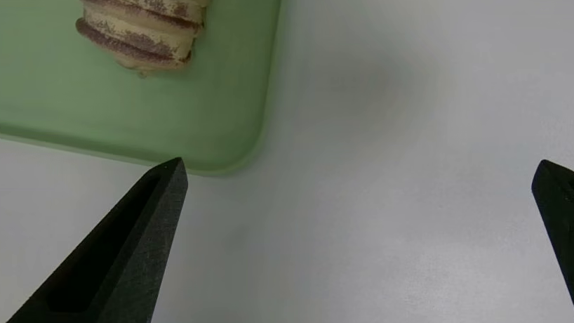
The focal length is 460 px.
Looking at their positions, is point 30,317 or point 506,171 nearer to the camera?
point 30,317

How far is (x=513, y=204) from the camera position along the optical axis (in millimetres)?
245

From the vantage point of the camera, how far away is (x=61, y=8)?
275 mm

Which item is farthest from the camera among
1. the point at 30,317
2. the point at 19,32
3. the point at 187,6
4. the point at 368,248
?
the point at 19,32

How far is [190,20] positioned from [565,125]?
206mm

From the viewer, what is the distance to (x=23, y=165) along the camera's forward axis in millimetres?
290

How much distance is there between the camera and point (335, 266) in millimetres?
264

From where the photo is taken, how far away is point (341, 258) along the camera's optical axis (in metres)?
0.263

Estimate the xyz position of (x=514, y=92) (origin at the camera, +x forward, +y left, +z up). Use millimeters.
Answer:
(241, -123, 37)

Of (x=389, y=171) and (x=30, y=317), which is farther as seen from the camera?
(x=389, y=171)

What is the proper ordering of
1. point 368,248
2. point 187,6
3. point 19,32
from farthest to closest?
1. point 19,32
2. point 368,248
3. point 187,6

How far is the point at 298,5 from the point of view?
25.6 centimetres

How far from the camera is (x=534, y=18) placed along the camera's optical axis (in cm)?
23.6

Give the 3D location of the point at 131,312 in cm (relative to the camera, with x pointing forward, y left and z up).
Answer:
(8.5, 2.9, -2.8)

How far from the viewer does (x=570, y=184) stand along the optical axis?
10.0 centimetres

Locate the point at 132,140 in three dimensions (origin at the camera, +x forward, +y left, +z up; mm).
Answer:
(275, 90, 12)

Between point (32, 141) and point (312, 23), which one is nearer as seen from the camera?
point (312, 23)

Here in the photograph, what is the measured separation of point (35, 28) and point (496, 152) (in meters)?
0.272

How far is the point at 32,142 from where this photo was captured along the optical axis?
28.7cm

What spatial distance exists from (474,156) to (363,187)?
64 mm

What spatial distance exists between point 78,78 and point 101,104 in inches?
0.77

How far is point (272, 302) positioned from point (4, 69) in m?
0.211

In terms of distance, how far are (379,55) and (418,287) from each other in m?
0.134
